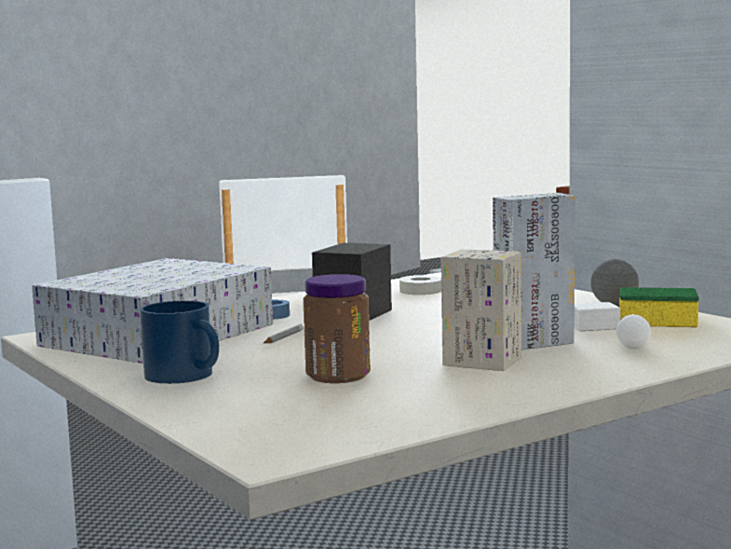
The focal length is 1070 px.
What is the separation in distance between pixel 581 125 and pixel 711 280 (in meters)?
0.387

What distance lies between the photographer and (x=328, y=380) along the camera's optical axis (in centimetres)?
114.8

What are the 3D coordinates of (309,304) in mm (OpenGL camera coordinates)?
(-60, -32, -1144)

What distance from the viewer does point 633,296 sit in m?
1.377

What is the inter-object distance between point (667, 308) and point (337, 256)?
43.6cm

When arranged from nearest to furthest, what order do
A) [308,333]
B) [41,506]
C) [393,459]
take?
[393,459] < [308,333] < [41,506]

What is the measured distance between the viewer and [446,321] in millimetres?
1202

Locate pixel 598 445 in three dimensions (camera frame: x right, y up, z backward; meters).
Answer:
(0.438, -0.321, -2.016)

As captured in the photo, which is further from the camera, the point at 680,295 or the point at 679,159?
the point at 679,159

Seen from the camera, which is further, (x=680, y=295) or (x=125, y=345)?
(x=680, y=295)

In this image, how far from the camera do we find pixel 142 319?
117.4 cm

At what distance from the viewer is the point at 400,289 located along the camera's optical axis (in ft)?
5.454

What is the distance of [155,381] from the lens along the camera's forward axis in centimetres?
117.5

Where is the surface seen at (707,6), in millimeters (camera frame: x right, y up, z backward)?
(543, 425, -1701)

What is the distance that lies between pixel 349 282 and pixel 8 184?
161.7 cm

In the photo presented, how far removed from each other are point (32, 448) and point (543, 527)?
1.306 metres

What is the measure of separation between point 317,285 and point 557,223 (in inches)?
12.45

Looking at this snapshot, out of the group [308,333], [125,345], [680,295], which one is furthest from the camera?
[680,295]

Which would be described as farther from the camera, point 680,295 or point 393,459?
point 680,295

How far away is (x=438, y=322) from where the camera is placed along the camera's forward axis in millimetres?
1439

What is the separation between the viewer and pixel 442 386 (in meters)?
1.128

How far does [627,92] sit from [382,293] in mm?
658

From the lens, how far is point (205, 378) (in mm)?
1186
